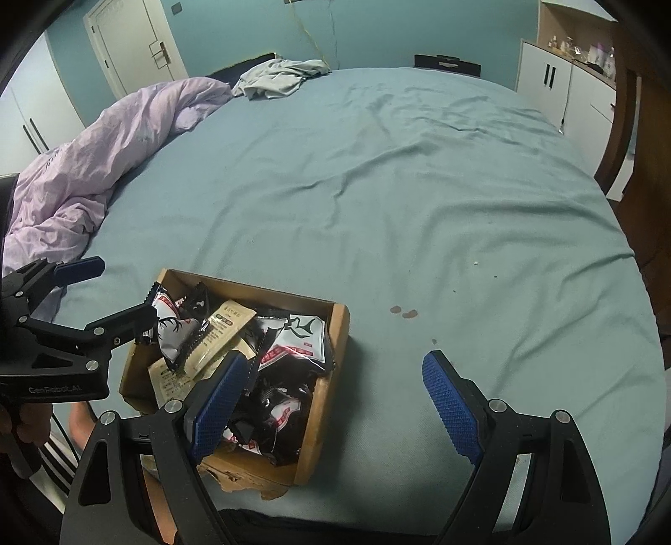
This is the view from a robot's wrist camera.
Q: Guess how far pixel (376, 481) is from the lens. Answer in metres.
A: 0.167 metres
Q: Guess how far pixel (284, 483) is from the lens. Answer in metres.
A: 0.124 metres
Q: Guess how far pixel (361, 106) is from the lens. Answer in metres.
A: 0.469 metres
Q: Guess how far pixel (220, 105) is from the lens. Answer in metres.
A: 0.646 metres
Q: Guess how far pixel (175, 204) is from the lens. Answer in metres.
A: 0.378 metres
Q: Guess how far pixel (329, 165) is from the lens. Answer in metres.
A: 0.360 metres
